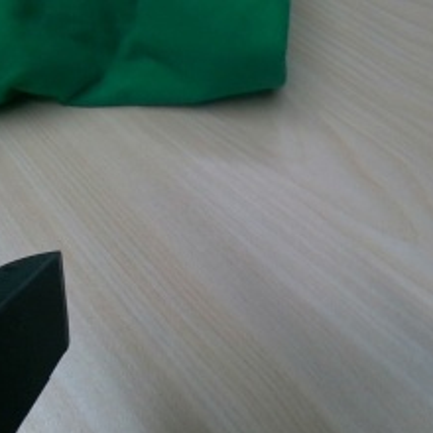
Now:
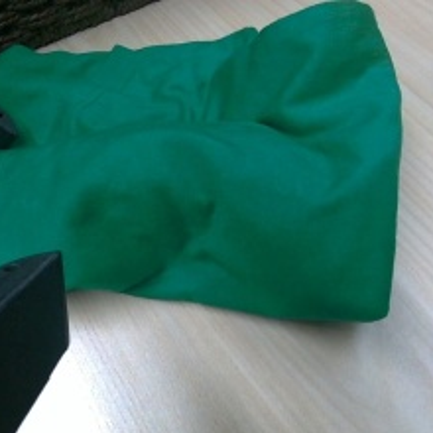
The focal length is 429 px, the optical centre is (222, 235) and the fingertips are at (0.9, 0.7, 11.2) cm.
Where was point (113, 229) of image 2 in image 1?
[52, 26]
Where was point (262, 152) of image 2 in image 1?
out of view
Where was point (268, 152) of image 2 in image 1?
out of view
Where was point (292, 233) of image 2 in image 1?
out of view
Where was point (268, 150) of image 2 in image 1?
out of view
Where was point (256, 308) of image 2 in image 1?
[184, 92]
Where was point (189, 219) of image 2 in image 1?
[119, 13]
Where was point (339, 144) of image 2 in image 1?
out of view
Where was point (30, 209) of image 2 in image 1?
out of view
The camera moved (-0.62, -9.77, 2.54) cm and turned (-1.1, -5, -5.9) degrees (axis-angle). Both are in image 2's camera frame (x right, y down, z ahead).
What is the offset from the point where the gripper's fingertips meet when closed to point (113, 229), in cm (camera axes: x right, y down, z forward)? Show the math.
Same point in image 1: (52, 26)
Lens distortion: small
Without the rotation = (52, 26) rotated by (1.1, 5, 5.9) degrees = (115, 7)
Shift in y = 7 - 229 = -222 px
Pixels from centre = 7 - 235 = -228 px
Depth = (focal length × move down - pixels from centre × move ahead) / shift = (429 × (-9.77) - (-228) × 2.54) / (-222) = (-4191.33 - (-579.12)) / (-222) = -3612.21 / (-222) = 16.3 cm
Right of the camera = (x - centre x) × depth / focal length = (113 - 222) × 16.3 / 429 = -4.1 cm
Down from the camera = (y - centre y) × depth / focal length = (229 - 235) × 16.3 / 429 = -0.2 cm
Offset = (right, down, depth) - fingertips = (-4.1, -0.2, 16.3) - (0.9, 0.7, 11.2) = (-5.0, -0.9, 5.1) cm
Is that point where the fingertips would close? no
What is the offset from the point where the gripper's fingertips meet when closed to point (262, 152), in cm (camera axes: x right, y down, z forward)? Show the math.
Same point in image 1: out of view, so can't triangulate
Depth ≈ 15.4 cm
Right of the camera = (x - centre x) × depth / focal length = (262 - 222) × 15.4 / 429 = 1.4 cm
Down from the camera = (y - centre y) × depth / focal length = (152 - 235) × 15.4 / 429 = -3.0 cm
Offset = (right, down, depth) - fingertips = (1.4, -3.0, 15.4) - (0.9, 0.7, 11.2) = (0.5, -3.7, 4.2) cm
Is that point where the fingertips would close? no
